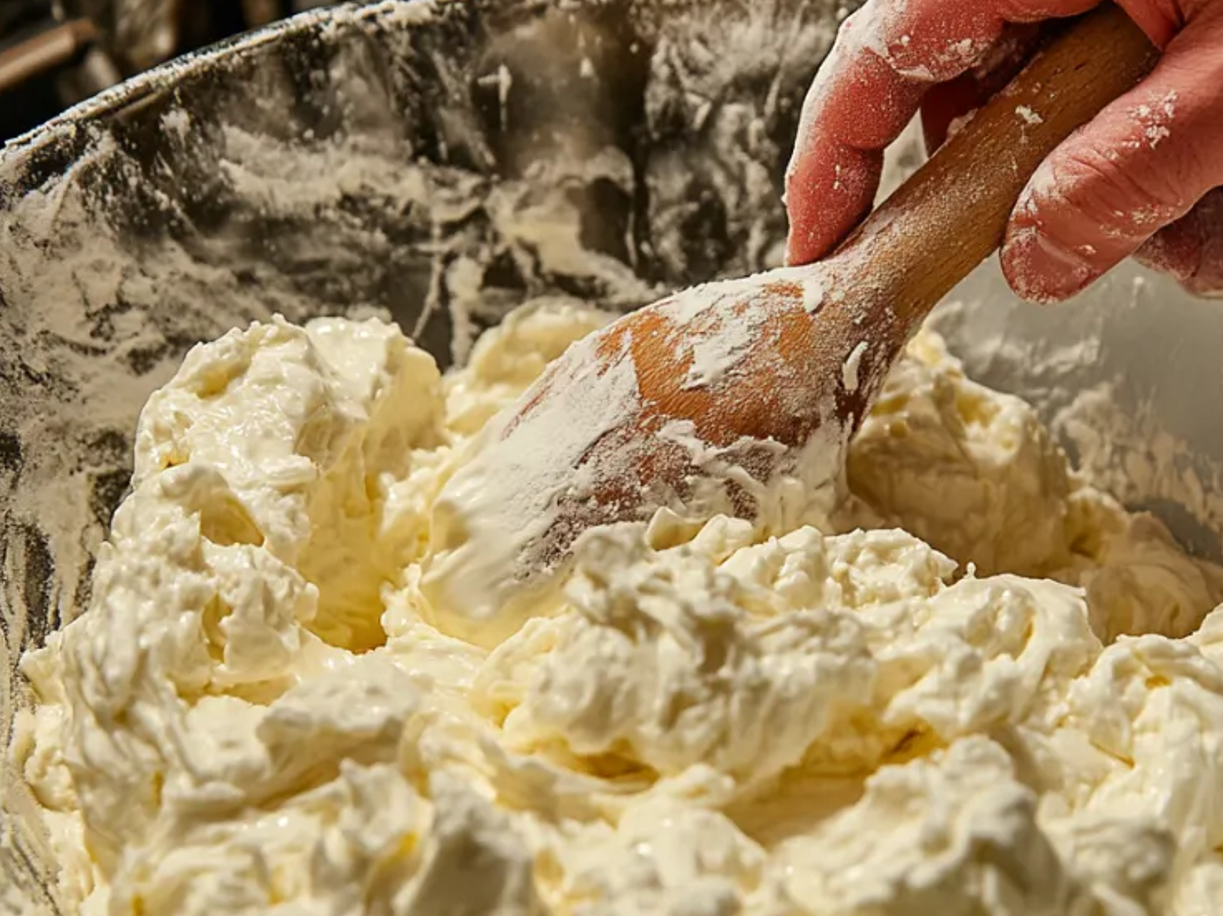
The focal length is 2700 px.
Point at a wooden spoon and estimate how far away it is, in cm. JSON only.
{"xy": [755, 357], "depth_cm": 59.4}
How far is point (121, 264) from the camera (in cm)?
63.1
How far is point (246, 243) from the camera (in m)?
0.661
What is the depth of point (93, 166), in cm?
61.6
